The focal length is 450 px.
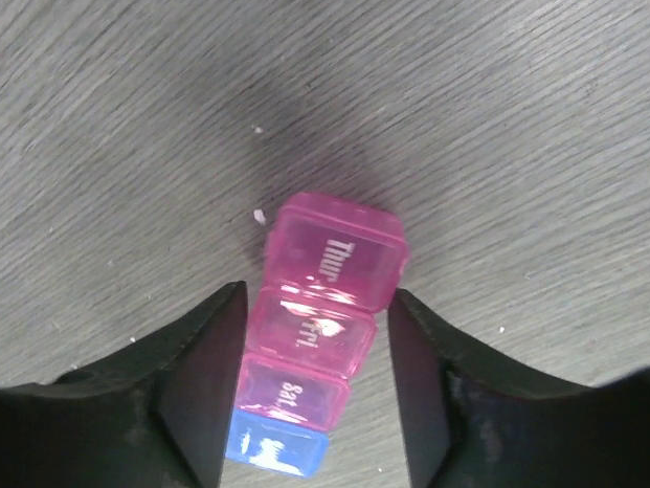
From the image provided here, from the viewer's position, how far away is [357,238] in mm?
126

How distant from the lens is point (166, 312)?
0.577 ft

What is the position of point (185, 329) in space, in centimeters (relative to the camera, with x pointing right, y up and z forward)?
(-3.2, -2.0, 10.4)

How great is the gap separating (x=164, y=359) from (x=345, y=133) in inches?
3.34

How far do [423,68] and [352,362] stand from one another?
9.1 cm

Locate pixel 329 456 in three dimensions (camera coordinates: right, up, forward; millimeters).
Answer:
(2, -98, 207)

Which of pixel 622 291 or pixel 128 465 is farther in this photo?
pixel 622 291

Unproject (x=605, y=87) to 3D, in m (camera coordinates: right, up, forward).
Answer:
(0.078, 0.044, 0.126)

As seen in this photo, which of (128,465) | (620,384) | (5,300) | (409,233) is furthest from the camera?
(5,300)

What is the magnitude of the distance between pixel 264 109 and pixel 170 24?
3.5 cm

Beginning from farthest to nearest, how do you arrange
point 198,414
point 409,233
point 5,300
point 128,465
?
point 5,300, point 409,233, point 198,414, point 128,465

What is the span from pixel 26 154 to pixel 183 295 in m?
0.07

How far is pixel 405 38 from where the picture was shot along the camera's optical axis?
0.12 metres

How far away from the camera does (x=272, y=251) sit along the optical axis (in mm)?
133

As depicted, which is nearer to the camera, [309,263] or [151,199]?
[309,263]

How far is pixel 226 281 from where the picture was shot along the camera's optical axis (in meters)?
0.17

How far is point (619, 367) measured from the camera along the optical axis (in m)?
0.17

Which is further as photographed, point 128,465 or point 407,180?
point 407,180

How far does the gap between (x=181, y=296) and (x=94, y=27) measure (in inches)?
3.68

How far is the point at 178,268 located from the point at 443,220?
9.6 cm

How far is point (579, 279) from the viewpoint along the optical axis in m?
0.15

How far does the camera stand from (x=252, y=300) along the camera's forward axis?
0.17 metres

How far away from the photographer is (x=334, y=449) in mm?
205
